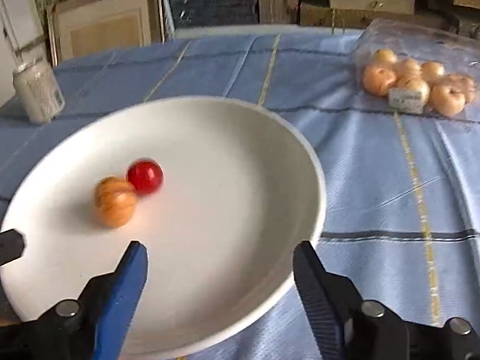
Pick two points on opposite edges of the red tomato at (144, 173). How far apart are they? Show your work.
Physical span ≈ 2.8 cm
Opposite edges: (135, 161), (156, 190)
Span in pixels = √((156 - 135)² + (190 - 161)²) = 36 px
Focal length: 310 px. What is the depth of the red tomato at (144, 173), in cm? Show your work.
Depth = focal length × physical span / span in pixels = 310 × 2.8 / 36 = 24.1 cm
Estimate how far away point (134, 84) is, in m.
0.447
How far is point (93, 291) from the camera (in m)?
0.083
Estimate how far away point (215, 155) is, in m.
0.282
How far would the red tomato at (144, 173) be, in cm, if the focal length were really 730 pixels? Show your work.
Depth = focal length × physical span / span in pixels = 730 × 2.8 / 36 = 56.8 cm
